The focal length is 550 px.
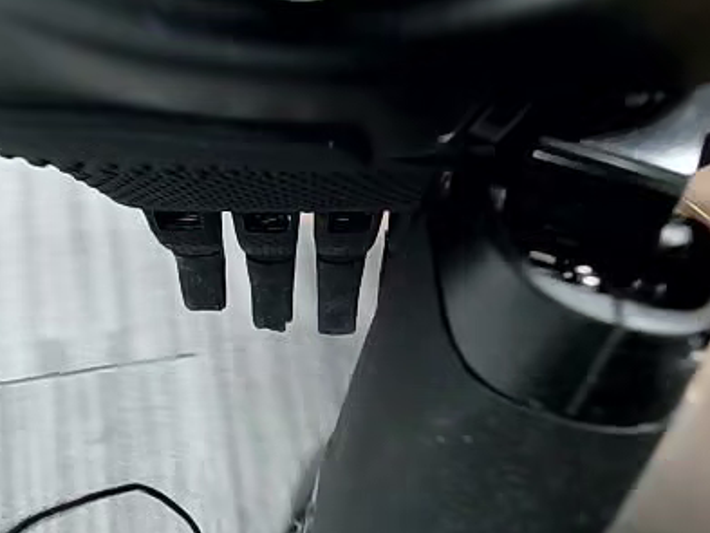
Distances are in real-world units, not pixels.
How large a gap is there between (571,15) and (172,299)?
0.615 meters

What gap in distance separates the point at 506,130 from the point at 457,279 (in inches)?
0.69

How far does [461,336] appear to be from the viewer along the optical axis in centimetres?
6.1

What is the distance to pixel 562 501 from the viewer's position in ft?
0.222

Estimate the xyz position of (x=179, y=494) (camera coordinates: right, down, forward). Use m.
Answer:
(-0.179, 0.233, 0.536)

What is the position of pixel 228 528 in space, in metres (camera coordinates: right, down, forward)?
(-0.127, 0.265, 0.530)

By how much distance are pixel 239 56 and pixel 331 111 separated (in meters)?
0.012

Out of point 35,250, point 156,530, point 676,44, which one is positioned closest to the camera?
point 676,44

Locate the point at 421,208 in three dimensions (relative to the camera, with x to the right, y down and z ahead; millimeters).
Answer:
(9, -7, 72)

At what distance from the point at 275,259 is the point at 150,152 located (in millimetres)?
69

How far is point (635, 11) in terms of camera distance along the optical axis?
0.057 m

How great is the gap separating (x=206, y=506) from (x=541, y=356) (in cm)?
55.9

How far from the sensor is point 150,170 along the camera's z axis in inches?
3.05

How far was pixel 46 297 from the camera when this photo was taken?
60.0 cm

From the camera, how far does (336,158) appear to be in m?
0.071

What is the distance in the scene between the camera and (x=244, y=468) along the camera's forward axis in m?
0.556

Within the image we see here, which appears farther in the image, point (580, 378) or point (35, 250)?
point (35, 250)

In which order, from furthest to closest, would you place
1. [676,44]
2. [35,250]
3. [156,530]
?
1. [35,250]
2. [156,530]
3. [676,44]

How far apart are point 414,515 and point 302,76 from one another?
5.8cm

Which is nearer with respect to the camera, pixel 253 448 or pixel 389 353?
pixel 389 353

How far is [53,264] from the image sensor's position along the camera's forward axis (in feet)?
2.024

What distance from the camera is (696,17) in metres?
0.057
